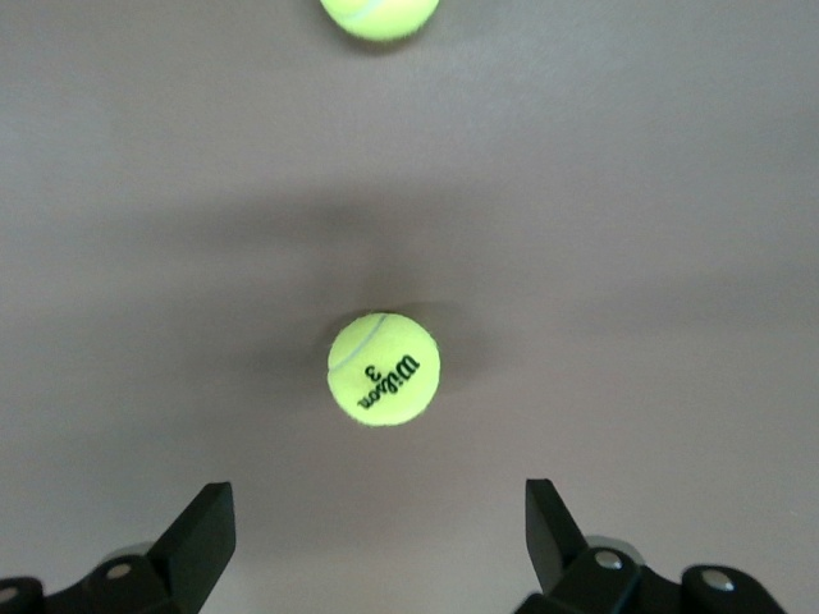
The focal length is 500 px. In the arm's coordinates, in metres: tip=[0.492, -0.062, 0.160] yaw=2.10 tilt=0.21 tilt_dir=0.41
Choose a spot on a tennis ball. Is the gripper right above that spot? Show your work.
Tennis ball: at (385, 358)
Where the gripper would land: (395, 352)
Error right in the picture ≈ -0.005 m
Error up in the picture ≈ -0.003 m
Picture right, in the arm's axes = (cos(yaw), sin(yaw)) = (cos(2.10), sin(2.10)) = (-0.505, 0.863)
Picture up, in the arm's axes = (-sin(yaw), cos(yaw)) = (-0.863, -0.505)
Move = error right × picture right + error up × picture up = -0.005 × (-0.505, 0.863) + (-0.003) × (-0.863, -0.505) = (0.005, -0.003) m
Target = tip + move = (0.492, -0.062) + (0.005, -0.003) = (0.497, -0.065) m
Length of the move = √(0.005² + (-0.003)²) = 0.006 m
Lined up (within 0.02 m)? 0.006 < 0.02, so yes
